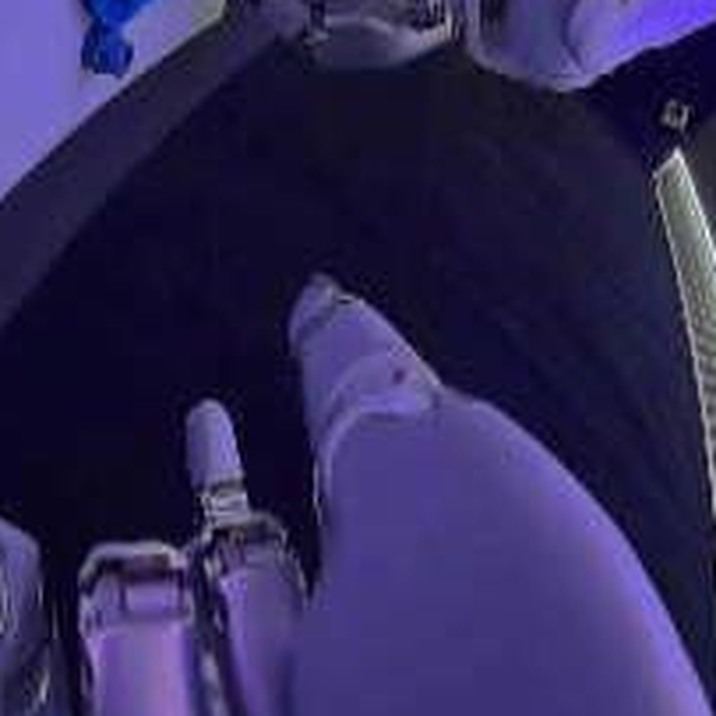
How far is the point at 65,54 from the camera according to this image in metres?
0.191

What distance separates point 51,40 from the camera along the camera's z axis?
0.176m

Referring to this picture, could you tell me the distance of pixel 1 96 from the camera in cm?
16.1

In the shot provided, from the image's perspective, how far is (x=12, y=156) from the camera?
18.7 cm
